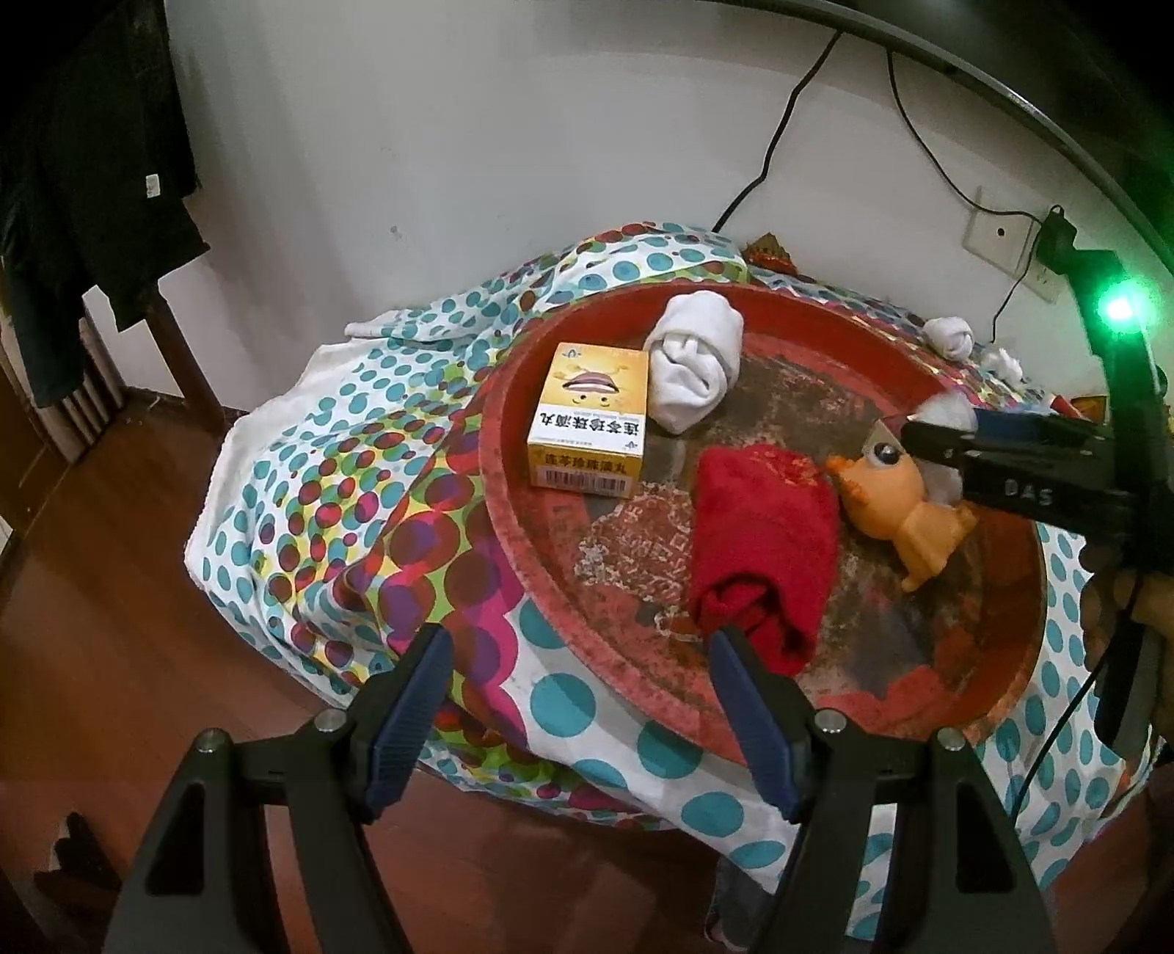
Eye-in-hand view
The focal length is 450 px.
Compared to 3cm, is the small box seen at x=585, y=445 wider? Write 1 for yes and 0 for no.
1
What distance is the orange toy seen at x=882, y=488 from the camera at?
Roughly 17.0cm.
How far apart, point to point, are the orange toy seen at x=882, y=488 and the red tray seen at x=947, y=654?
Roughly 9.1cm.
